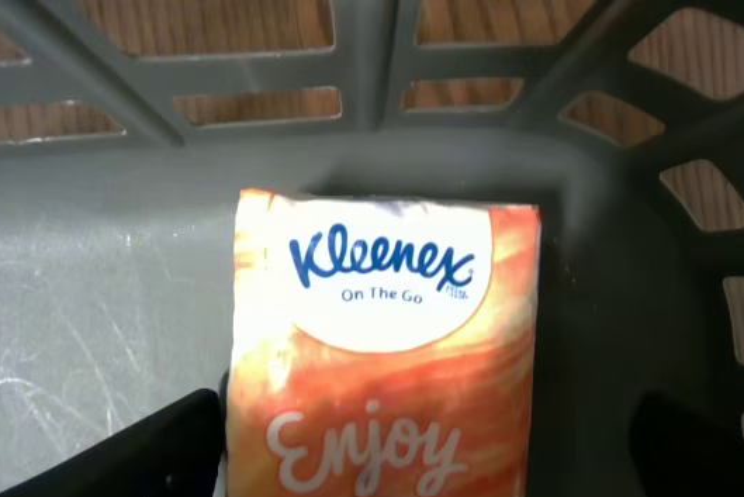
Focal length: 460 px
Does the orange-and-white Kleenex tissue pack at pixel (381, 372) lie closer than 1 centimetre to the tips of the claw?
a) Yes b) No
b

